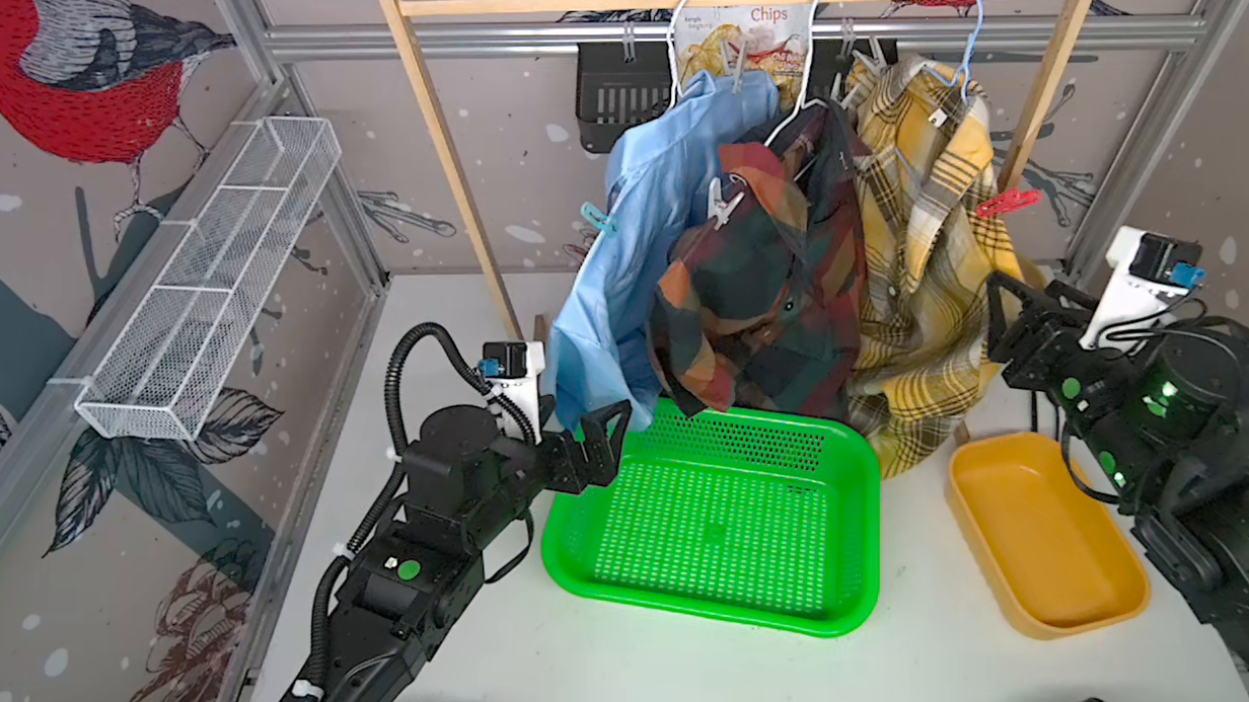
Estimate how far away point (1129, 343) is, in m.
0.563
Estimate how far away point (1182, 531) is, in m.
0.454
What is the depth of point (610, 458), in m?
0.666
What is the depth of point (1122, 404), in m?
0.488
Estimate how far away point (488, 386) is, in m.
0.615
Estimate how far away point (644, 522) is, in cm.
94.4
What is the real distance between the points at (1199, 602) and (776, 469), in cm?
55.9
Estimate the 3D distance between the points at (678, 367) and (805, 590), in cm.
34.1
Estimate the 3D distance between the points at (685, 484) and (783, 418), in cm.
15.9
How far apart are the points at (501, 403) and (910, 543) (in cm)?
58.0
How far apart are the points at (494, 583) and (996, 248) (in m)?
0.527
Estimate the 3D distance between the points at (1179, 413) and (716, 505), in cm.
60.8
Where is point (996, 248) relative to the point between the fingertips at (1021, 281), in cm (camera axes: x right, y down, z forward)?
-1.4, -3.0, 1.9
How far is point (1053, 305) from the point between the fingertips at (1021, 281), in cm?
8.7
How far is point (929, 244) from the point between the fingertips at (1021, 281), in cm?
9.5
